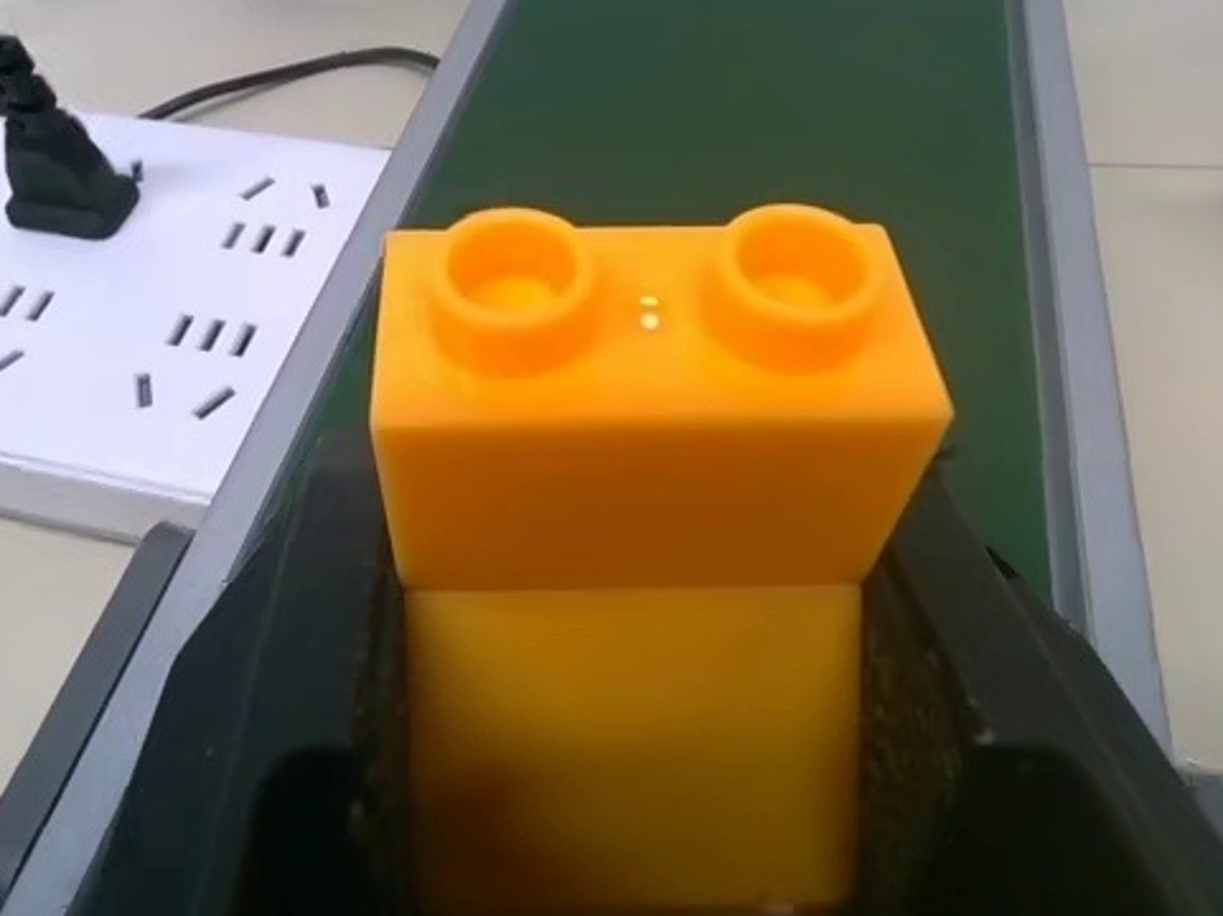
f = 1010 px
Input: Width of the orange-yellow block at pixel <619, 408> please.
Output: The physical width of the orange-yellow block at pixel <619, 408> comes out to 25 mm.
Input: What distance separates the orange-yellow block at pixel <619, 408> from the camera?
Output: The orange-yellow block at pixel <619, 408> appears at a camera distance of 62 mm.
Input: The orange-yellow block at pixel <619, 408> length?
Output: The physical length of the orange-yellow block at pixel <619, 408> comes to roughly 36 mm.
